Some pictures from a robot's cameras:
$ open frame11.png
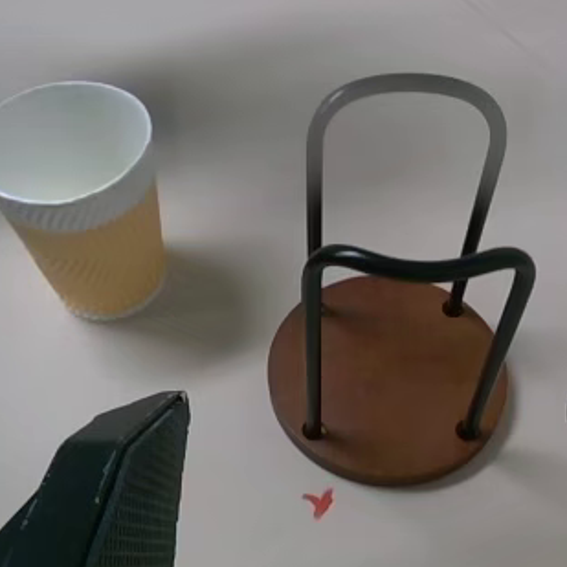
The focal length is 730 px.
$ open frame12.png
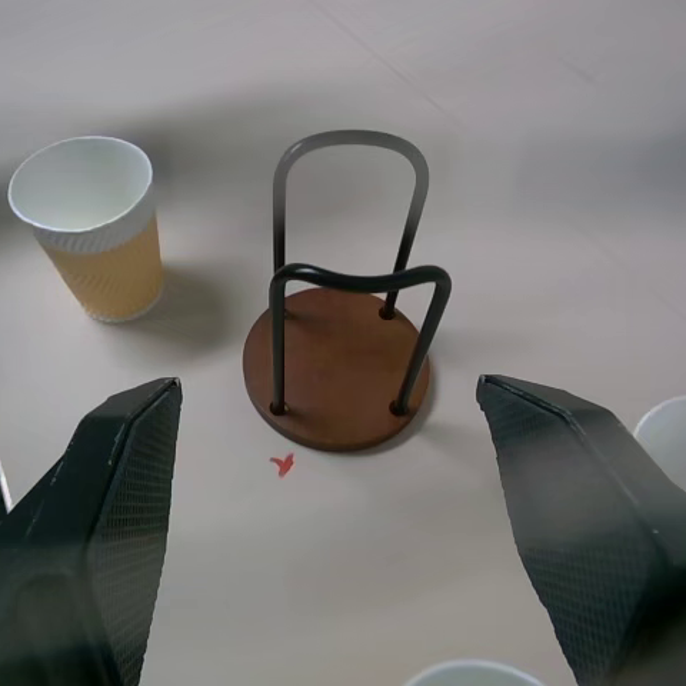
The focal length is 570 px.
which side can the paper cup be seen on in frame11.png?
left

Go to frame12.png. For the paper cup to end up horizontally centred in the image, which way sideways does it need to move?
right

